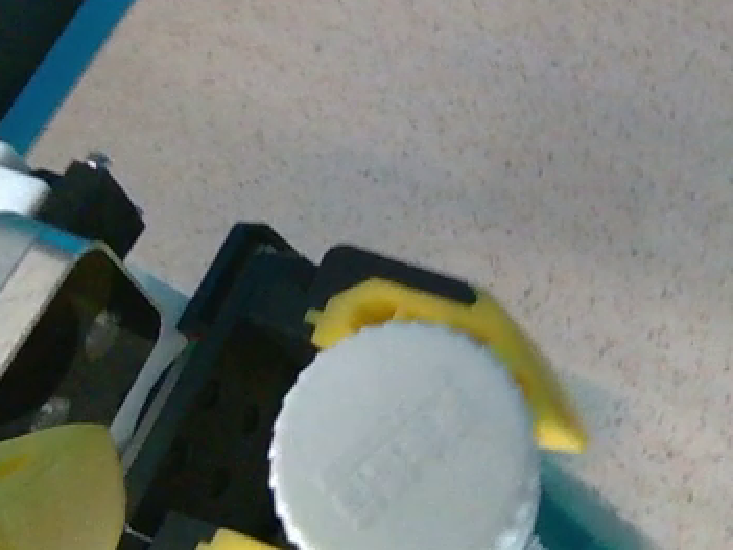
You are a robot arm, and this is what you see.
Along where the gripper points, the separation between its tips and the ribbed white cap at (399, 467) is 0.8 inches.
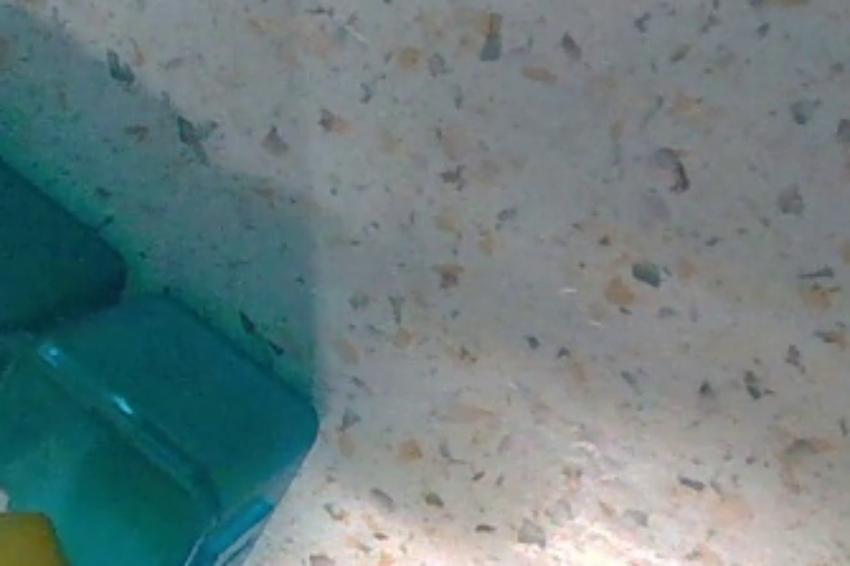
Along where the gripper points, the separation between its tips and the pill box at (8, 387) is 0.3 inches.
